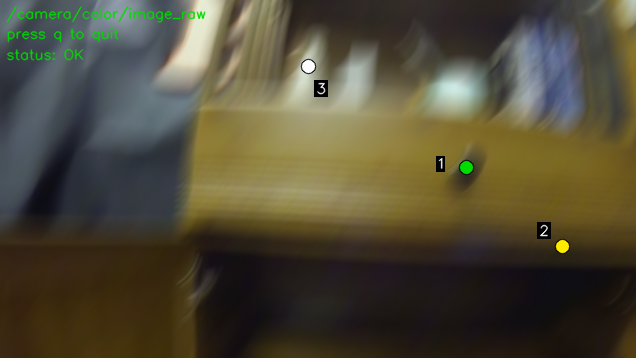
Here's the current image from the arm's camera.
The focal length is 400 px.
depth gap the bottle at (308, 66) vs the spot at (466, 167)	0.302 metres.
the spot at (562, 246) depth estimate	0.342 metres.
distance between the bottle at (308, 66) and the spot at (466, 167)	0.397 metres.
